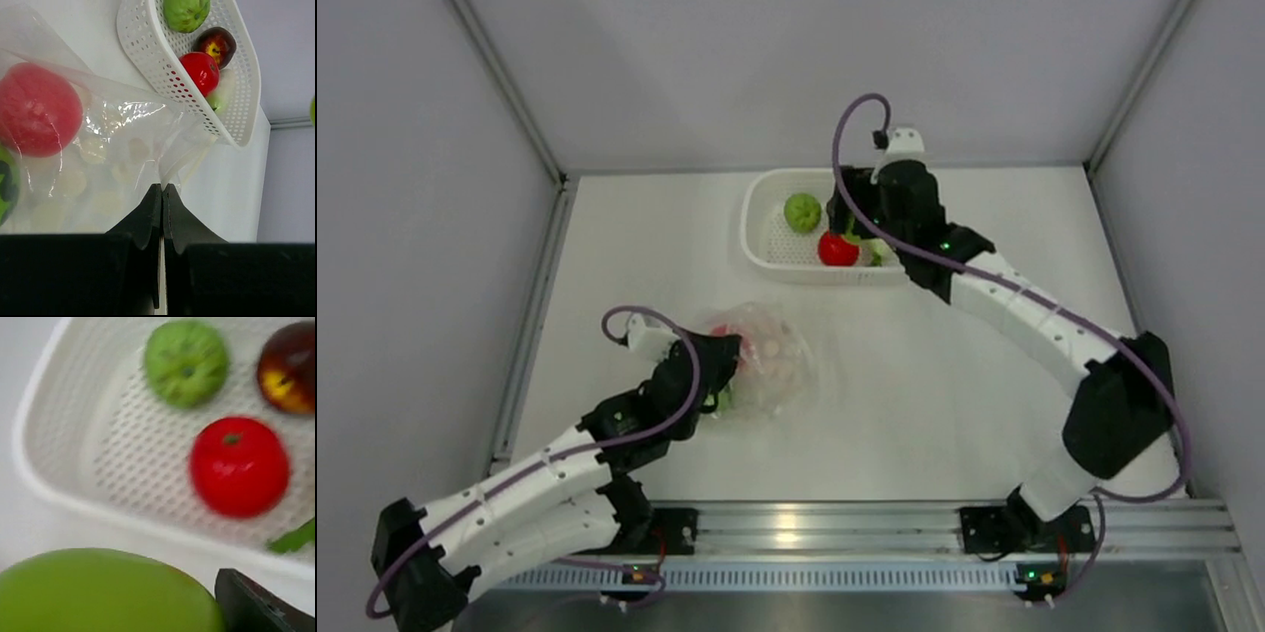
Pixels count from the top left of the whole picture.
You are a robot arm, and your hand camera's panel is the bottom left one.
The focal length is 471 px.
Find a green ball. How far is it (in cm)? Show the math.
Position in the image: (187, 363)
Edges: (186, 318), (186, 408)
Apparent size = 408 - 318 = 90 px
Physical size ≈ 7.4 cm
Distance = focal length × physical size / apparent size = 471 × 7.4 / 90 = 38.7 cm
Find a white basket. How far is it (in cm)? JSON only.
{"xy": [50, 462], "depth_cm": 41.2}
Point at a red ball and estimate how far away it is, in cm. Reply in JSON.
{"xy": [240, 466], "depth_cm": 33.6}
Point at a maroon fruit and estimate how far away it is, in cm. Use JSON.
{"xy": [313, 366], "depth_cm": 34.6}
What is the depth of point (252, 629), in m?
0.112
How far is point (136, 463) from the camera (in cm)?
43.8
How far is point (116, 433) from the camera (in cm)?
45.8
